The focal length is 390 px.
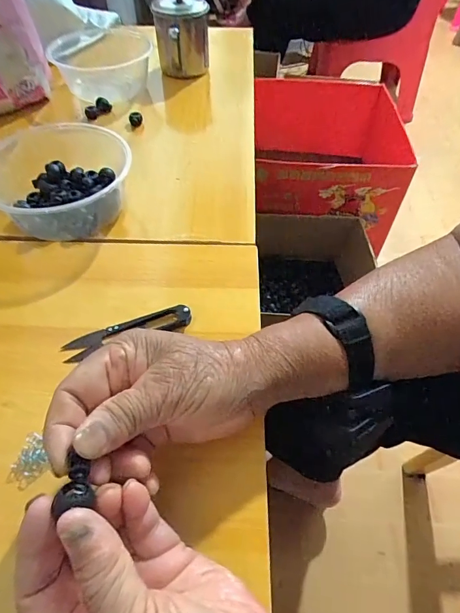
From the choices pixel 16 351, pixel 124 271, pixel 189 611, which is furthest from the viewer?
pixel 124 271

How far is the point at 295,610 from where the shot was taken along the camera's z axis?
0.615m

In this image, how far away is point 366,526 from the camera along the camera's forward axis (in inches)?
26.75

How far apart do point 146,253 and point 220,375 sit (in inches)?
7.63

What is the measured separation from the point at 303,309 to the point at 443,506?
2.117ft

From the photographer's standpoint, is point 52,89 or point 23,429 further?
point 52,89

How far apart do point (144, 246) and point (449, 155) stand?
1469 mm

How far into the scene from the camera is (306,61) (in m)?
1.765

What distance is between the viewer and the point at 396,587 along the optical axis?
63.7cm

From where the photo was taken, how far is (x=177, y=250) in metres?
0.375

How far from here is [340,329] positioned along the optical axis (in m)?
0.253

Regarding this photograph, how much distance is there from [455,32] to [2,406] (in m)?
2.604

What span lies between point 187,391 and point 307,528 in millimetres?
608

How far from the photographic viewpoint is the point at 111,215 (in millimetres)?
379

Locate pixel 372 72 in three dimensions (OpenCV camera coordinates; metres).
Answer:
(0.540, -0.887, 1.466)

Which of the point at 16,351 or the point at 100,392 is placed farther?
the point at 16,351

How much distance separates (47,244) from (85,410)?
0.745ft

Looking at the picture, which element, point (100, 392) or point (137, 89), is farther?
point (137, 89)

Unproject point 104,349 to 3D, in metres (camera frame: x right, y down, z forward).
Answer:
(-0.071, 0.024, 0.218)

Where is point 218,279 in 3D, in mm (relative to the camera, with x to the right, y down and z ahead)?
(-10, -25, 355)

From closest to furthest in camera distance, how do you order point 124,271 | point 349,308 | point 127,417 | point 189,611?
1. point 189,611
2. point 127,417
3. point 349,308
4. point 124,271

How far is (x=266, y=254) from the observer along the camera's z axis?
87.6 cm

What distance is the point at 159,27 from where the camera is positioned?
535 millimetres
